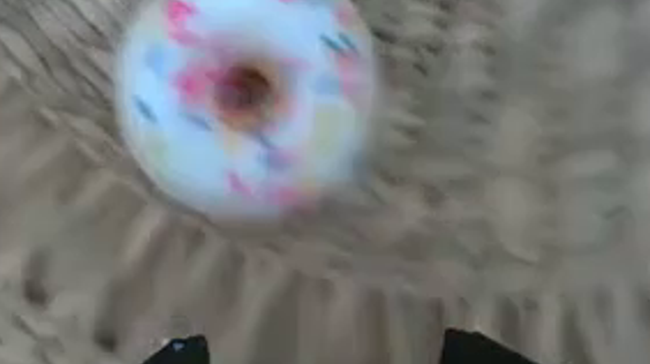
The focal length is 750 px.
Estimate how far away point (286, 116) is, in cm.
12.9
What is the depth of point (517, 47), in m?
0.140
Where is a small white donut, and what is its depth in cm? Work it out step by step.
Pixel: (245, 67)
Edge pixels: (116, 87), (376, 87)
Span in pixels = 376 - 116 = 260 px
True span: about 4.6 cm
Depth = focal length * true span / span in pixels = 750 * 4.6 / 260 = 13.3 cm
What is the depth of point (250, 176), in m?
0.131
